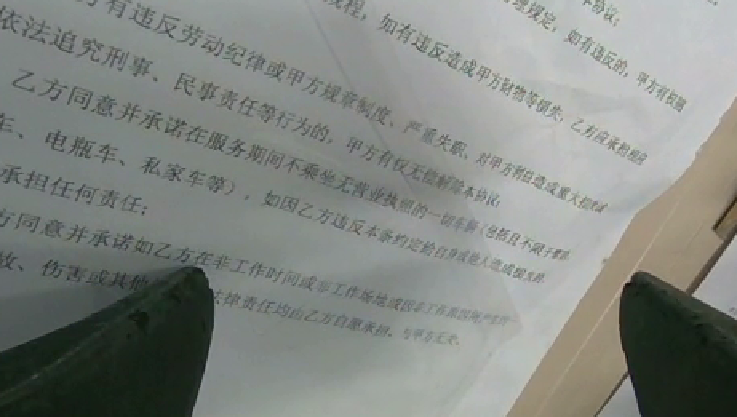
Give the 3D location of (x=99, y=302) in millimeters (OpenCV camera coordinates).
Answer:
(-54, 19, 146)

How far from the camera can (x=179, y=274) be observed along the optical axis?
144 millimetres

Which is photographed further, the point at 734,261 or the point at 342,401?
the point at 734,261

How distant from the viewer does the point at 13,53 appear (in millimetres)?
115

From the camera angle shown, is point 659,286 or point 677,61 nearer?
point 659,286

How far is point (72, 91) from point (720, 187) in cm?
19.1

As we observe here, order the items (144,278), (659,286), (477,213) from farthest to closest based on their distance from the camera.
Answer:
(477,213) > (144,278) > (659,286)

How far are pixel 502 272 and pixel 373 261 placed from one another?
0.140 feet

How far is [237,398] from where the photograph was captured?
175 millimetres

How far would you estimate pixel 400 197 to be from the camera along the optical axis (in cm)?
16.2

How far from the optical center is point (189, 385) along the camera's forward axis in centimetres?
13.9

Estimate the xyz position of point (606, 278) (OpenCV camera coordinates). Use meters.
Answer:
(0.077, 0.023, 0.216)

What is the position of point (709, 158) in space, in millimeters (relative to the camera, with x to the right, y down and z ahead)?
(106, -15, 206)

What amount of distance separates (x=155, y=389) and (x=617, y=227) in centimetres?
14.1

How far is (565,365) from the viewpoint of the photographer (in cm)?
23.1

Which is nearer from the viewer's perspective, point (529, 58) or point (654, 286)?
point (654, 286)

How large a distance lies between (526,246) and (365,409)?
6.5cm

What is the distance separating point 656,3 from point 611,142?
0.125ft

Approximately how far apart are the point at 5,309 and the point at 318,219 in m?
0.064

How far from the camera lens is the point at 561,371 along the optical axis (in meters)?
0.233

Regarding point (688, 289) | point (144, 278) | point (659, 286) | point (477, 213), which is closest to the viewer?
point (659, 286)

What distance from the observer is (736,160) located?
0.212m

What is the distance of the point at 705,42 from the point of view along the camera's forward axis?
0.583 ft
